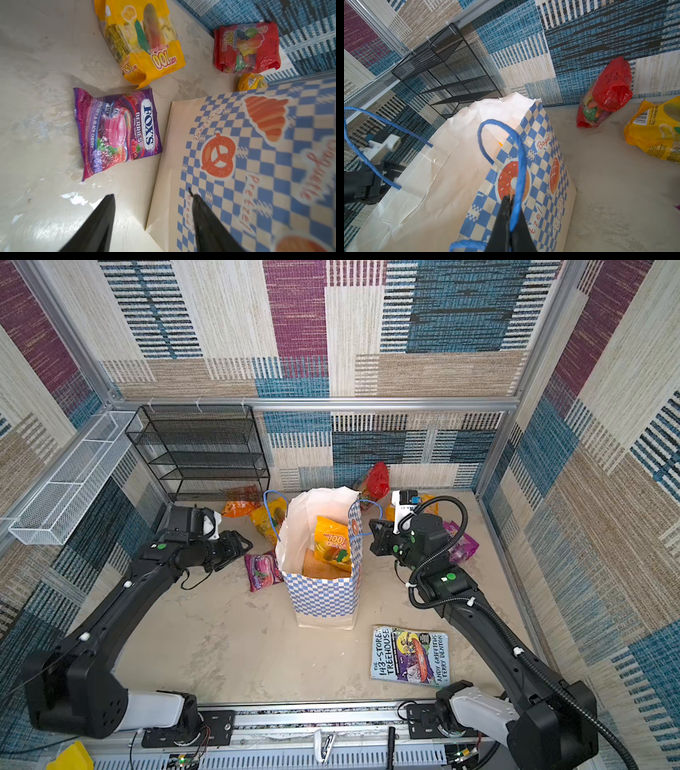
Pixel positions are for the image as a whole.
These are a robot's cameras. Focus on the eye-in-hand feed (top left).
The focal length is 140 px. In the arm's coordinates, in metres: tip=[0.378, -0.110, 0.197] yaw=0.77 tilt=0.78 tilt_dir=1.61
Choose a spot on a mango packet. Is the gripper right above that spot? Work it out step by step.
Mango packet: pixel (144, 41)
Spot straight below the gripper: (96, 164)
Offset right in the image ≈ 0.071 m
Offset up in the image ≈ 0.201 m
Image right, in the arm's axes = (cos(yaw), sin(yaw)) = (cos(0.77), sin(0.77)) = (0.718, 0.696)
Image up, in the arm's axes = (-sin(yaw), cos(yaw)) = (-0.696, 0.718)
Move = offset right × image right + offset up × image up = 0.071 × (0.718, 0.696) + 0.201 × (-0.696, 0.718) = (-0.089, 0.194) m
Goal = tip + move = (0.378, -0.110) + (-0.089, 0.194) = (0.289, 0.084) m
Distance to move = √((-0.089)² + 0.194²) = 0.213 m
Lined up (within 0.02 m)? 0.213 ≥ 0.02, so no
